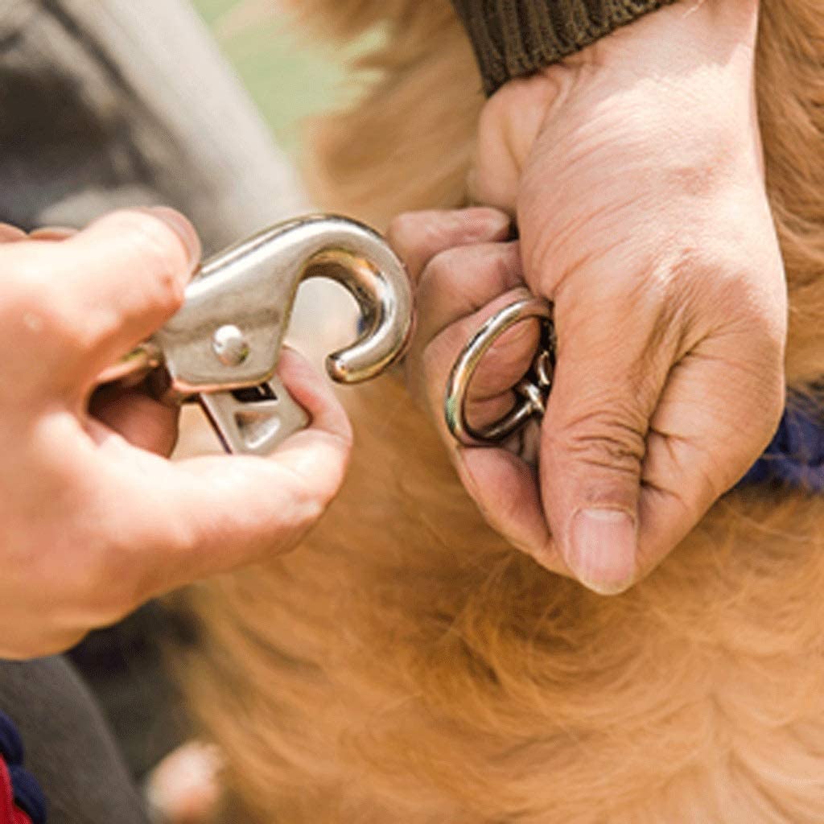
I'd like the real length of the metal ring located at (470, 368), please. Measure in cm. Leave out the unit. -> 3.4
